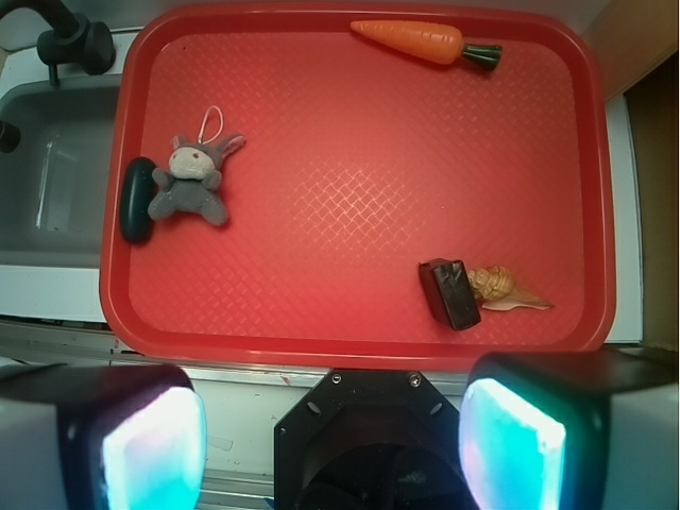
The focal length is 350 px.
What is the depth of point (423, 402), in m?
0.271
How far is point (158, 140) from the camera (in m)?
0.318
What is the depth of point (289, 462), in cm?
26.4
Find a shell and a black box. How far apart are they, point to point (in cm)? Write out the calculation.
Shell: at (498, 286), depth ≈ 27.3 cm
Black box: at (449, 292), depth ≈ 25.7 cm
Difference across the image ≈ 4.5 cm
Depth difference = 27.3 − 25.7 = 1.6 cm
Distance = √(difference across the image² + depth difference²) = √(4.5² + 1.6²) = 4.8 cm
